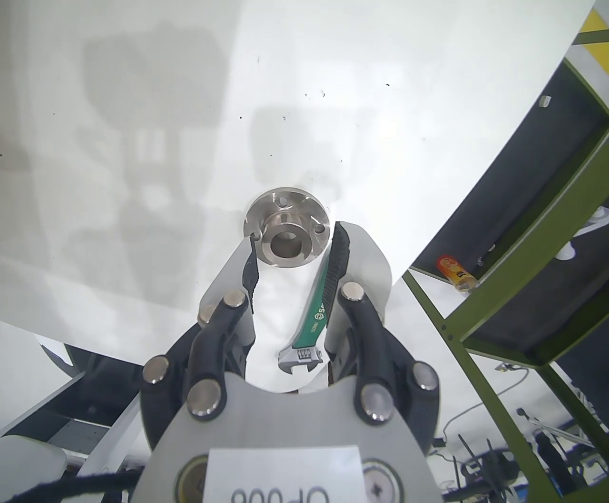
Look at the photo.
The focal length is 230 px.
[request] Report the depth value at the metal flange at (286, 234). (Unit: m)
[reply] 0.134 m
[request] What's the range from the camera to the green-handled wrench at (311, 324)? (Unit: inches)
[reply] 7.4 in
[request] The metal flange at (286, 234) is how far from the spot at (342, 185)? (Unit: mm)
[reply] 45 mm
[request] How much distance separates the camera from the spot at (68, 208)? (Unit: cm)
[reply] 14.5 cm
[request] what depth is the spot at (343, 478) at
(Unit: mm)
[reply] 46 mm
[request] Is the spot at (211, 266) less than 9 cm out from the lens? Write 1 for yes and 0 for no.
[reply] 0
